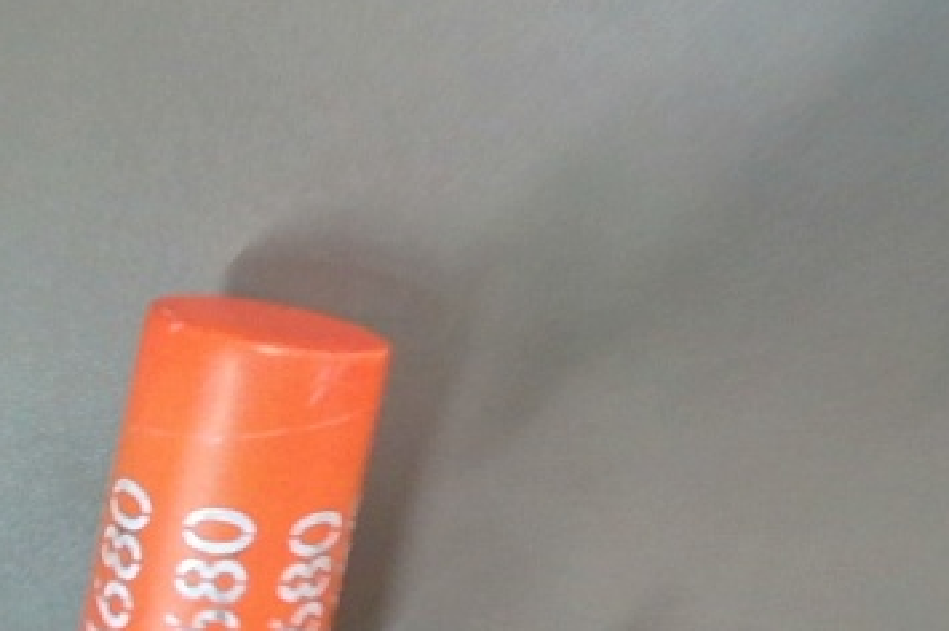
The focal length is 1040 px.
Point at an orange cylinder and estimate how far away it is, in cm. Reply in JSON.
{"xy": [236, 479], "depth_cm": 18.2}
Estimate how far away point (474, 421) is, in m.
0.227
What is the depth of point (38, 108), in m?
0.212
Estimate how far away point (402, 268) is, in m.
0.222
